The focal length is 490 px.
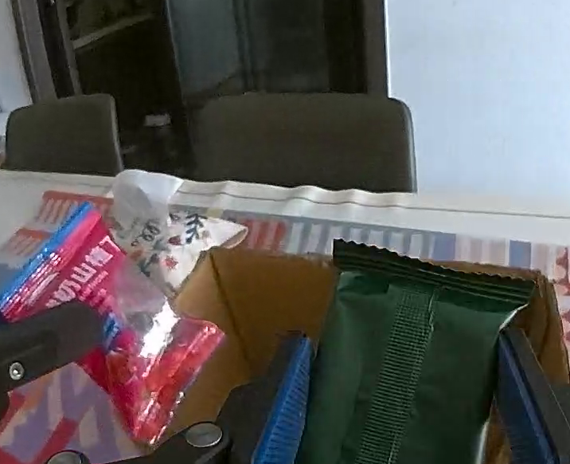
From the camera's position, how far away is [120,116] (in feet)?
8.130

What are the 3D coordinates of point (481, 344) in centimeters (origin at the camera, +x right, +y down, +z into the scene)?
(4.4, 2.6, 10.3)

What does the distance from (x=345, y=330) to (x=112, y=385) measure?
0.098 metres

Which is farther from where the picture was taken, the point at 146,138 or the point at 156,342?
the point at 146,138

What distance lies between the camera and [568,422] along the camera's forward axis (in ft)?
0.232

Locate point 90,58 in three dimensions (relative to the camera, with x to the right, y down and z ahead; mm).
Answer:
(-1000, -815, 2191)

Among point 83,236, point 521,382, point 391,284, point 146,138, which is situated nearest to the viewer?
point 521,382

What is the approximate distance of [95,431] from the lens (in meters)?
0.408

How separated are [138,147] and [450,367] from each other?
99.74 inches

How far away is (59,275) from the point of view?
16.0cm

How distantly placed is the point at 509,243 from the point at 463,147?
93.6 cm

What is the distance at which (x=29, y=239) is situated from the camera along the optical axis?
28.63 inches

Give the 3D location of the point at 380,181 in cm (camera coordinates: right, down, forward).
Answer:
(13.9, -7.4, 70.4)

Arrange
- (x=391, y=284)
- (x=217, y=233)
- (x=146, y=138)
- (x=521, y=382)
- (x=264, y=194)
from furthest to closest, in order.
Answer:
(x=146, y=138) > (x=264, y=194) > (x=217, y=233) > (x=391, y=284) > (x=521, y=382)

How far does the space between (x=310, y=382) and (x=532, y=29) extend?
130.9cm

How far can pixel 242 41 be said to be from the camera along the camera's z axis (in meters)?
1.569

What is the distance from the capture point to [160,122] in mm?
2474

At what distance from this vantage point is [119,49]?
2.379m

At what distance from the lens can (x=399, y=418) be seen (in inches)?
3.90

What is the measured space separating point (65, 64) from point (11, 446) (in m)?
1.959

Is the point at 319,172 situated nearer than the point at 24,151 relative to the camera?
Yes

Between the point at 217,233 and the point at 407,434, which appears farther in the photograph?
the point at 217,233

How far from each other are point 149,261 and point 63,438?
0.213m
